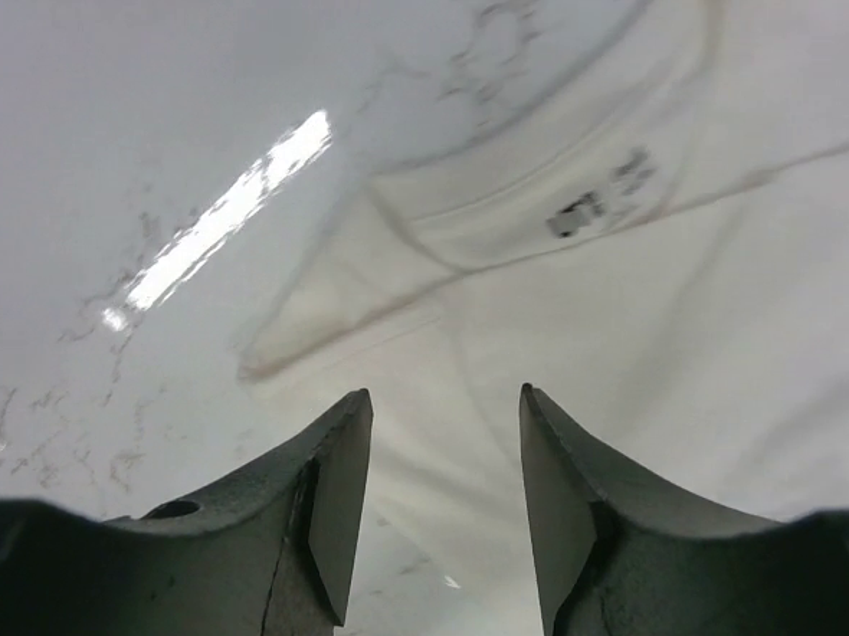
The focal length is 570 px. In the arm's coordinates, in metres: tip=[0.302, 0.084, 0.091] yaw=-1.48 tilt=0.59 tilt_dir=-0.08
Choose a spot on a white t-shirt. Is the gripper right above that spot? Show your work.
White t-shirt: at (710, 337)
Spot straight below the gripper: (419, 314)
Offset right in the picture ≈ 0.133 m
Offset up in the picture ≈ -0.015 m
Picture right, in the arm's axes = (cos(yaw), sin(yaw)) = (cos(-1.48), sin(-1.48)) = (0.091, -0.996)
Picture up, in the arm's axes = (-sin(yaw), cos(yaw)) = (0.996, 0.091)
Move = offset right × picture right + offset up × picture up = 0.133 × (0.091, -0.996) + (-0.015) × (0.996, 0.091) = (-0.003, -0.134) m
New position = tip + move = (0.302, 0.084) + (-0.003, -0.134) = (0.299, -0.050) m
Distance to move = √((-0.003)² + (-0.134)²) = 0.134 m
Lined up (within 0.02 m)? 0.134 ≥ 0.02, so no
